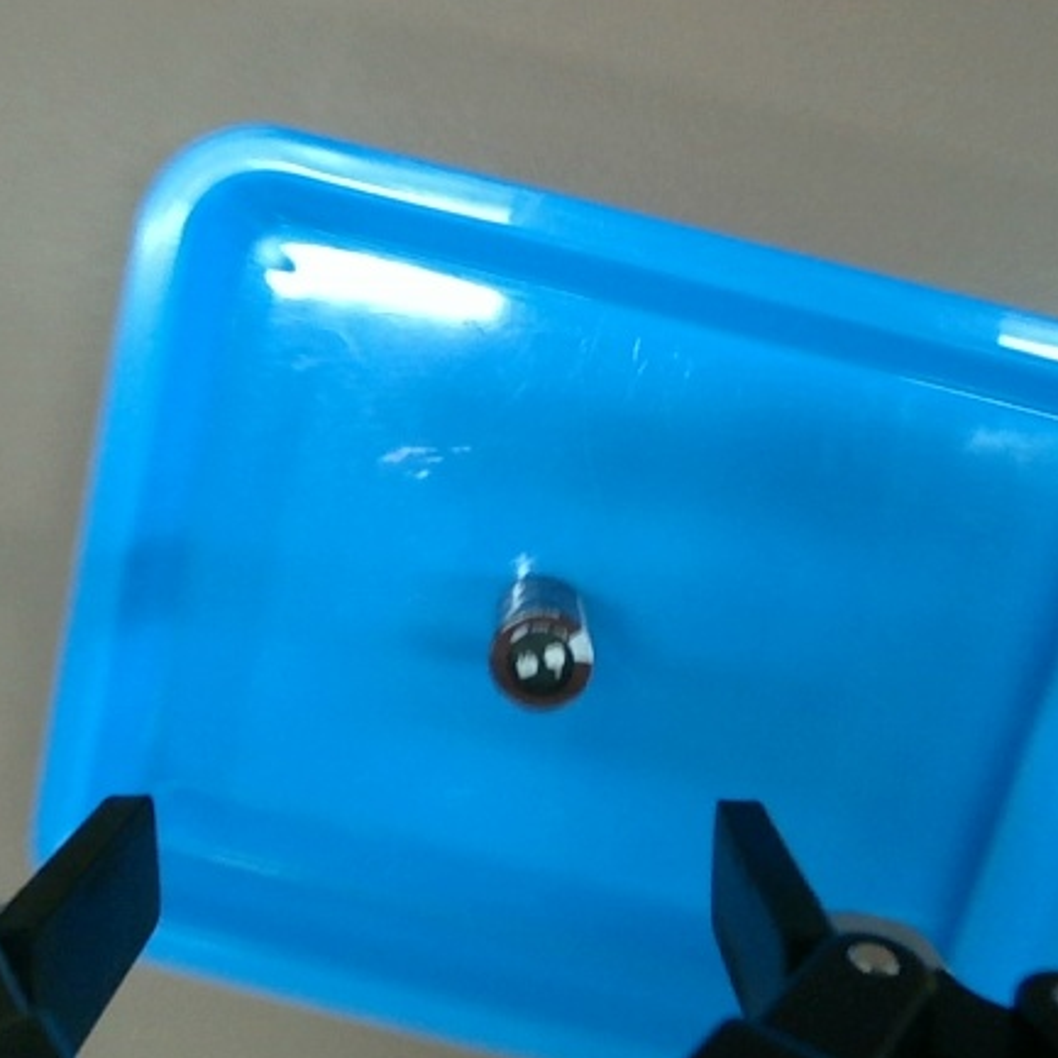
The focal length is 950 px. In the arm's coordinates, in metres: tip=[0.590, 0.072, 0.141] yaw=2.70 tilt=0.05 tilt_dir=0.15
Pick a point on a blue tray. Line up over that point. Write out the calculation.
Blue tray: pixel (194, 221)
Going straight down, the gripper lands at: (483, 631)
Error right in the image ≈ -0.078 m
Error up in the image ≈ 0.129 m
Image right, in the arm's axes = (cos(yaw), sin(yaw)) = (cos(2.70), sin(2.70)) = (-0.904, 0.427)
Image up, in the arm's axes = (-sin(yaw), cos(yaw)) = (-0.427, -0.904)
Move = error right × image right + error up × image up = -0.078 × (-0.904, 0.427) + 0.129 × (-0.427, -0.904) = (0.015, -0.150) m
Target = tip + move = (0.590, 0.072) + (0.015, -0.150) = (0.605, -0.078) m
Length of the move = √(0.015² + (-0.150)²) = 0.151 m
Already lined up (within 0.02 m)? 0.151 ≥ 0.02, so no
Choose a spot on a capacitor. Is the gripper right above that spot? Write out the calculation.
Capacitor: pixel (541, 643)
Going straight down, the gripper lands at: (483, 631)
Error right in the image ≈ 0.020 m
Error up in the image ≈ 0.007 m
Image right, in the arm's axes = (cos(yaw), sin(yaw)) = (cos(2.70), sin(2.70)) = (-0.904, 0.427)
Image up, in the arm's axes = (-sin(yaw), cos(yaw)) = (-0.427, -0.904)
Move = error right × image right + error up × image up = 0.020 × (-0.904, 0.427) + 0.007 × (-0.427, -0.904) = (-0.021, 0.002) m
Target = tip + move = (0.590, 0.072) + (-0.021, 0.002) = (0.569, 0.074) m
Length of the move = √((-0.021)² + 0.002²) = 0.021 m
Lined up (within 0.02 m)? 0.021 ≥ 0.02, so no
